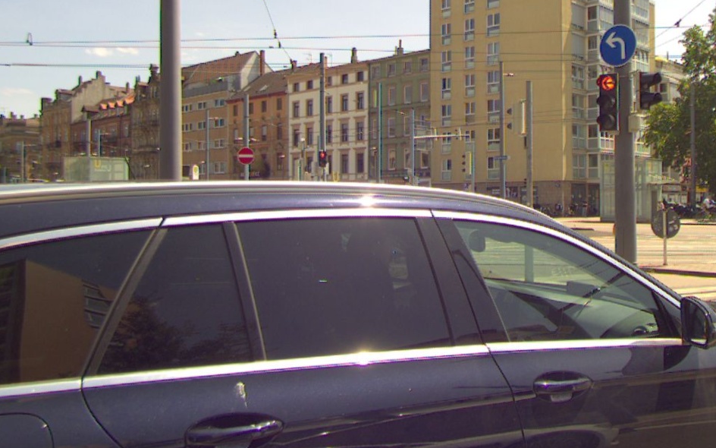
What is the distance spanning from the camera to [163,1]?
919 centimetres

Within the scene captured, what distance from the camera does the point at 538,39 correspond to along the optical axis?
6818cm

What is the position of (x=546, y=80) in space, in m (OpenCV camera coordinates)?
(17.44, -12.73, 67.76)

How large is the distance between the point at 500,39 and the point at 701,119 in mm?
19779

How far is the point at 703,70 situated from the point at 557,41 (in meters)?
13.0

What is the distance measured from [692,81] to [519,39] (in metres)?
16.0

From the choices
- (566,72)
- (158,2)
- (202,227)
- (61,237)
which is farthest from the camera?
(566,72)

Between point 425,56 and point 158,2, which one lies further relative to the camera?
point 425,56

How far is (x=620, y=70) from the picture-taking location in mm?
72945

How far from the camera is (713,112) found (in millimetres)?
62022

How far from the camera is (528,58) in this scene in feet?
227

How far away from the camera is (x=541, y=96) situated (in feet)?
224

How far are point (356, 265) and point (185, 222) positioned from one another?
1318 millimetres

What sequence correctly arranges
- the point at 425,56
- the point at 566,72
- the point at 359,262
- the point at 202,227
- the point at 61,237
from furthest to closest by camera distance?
1. the point at 425,56
2. the point at 566,72
3. the point at 359,262
4. the point at 202,227
5. the point at 61,237

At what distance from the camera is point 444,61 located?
3018 inches

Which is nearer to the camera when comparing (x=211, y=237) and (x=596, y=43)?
(x=211, y=237)

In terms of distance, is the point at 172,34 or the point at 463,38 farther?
the point at 463,38

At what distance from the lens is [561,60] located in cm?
6756

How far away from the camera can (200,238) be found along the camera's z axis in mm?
1980

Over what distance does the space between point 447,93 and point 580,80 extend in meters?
13.4

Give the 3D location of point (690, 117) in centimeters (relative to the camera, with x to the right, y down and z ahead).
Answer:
(2932, -898, 6430)

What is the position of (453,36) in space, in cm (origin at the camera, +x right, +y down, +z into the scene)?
(975, -1834, 7504)

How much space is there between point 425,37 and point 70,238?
78.5 meters
